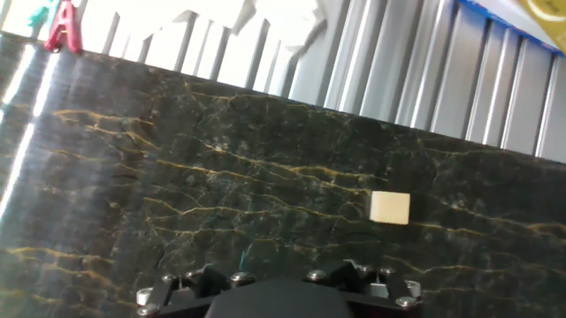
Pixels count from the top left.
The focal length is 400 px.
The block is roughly 0.04 m across.
